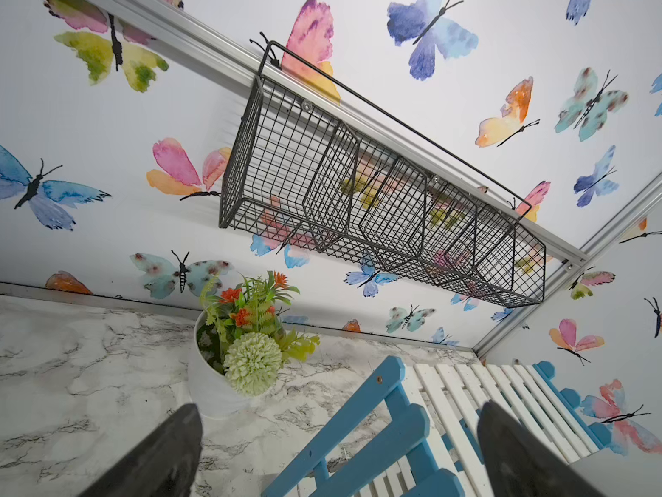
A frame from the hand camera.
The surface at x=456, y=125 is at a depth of 46.5 cm.
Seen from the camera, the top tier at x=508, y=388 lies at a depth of 31.8 cm.
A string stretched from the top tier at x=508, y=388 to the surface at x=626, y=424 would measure 63.3 cm.
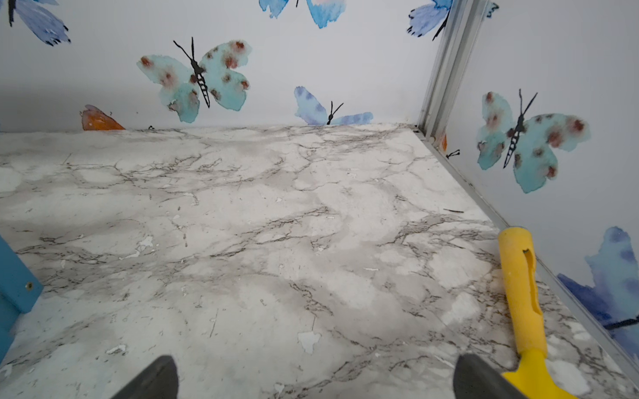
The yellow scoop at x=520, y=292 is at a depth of 22.1 cm.
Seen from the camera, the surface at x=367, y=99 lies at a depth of 48.3 cm.
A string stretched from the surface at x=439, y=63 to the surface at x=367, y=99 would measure 11.9 cm.
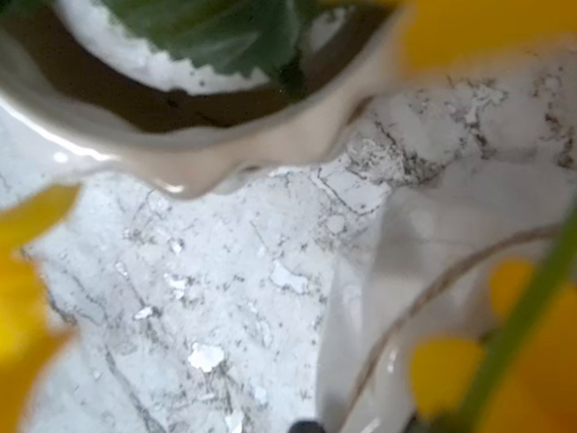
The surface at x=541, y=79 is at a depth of 15.0 cm.
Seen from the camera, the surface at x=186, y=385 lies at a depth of 17.3 cm.
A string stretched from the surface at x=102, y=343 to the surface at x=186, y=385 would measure 2.5 cm.
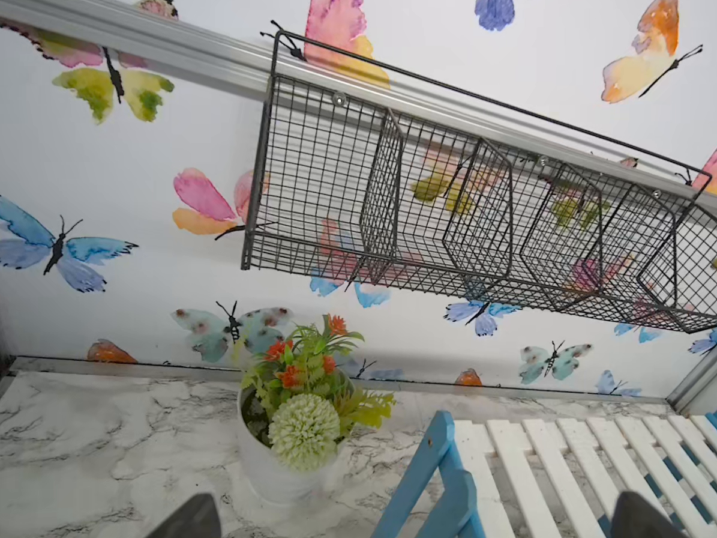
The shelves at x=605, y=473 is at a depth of 25.7 cm.
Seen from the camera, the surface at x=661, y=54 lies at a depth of 43.1 cm.
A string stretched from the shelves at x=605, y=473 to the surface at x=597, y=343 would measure 51.7 cm.
